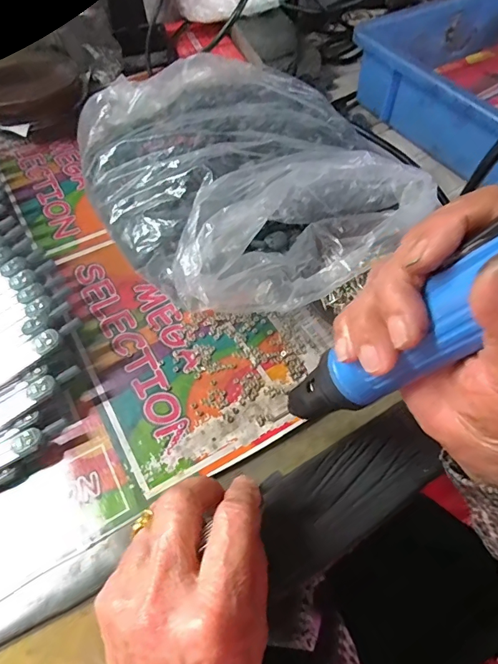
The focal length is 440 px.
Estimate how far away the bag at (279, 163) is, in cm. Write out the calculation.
Endpoints: (84, 184), (436, 184)
Actual size ≈ 30.0 cm
Apparent size = 436 - 84 = 352 px
Depth = focal length × actual size / apparent size = 440 × 30.0 / 352 = 37.5 cm
